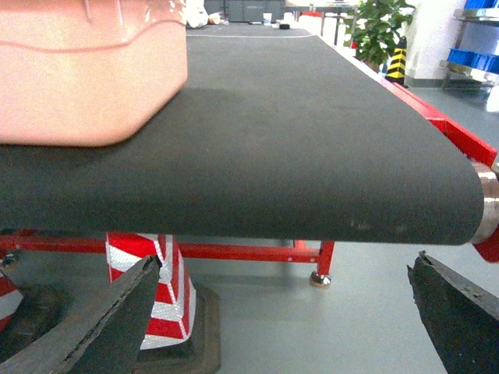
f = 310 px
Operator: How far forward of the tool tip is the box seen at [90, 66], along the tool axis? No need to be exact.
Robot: 0.21 metres
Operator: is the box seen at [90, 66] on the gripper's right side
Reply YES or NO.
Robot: NO
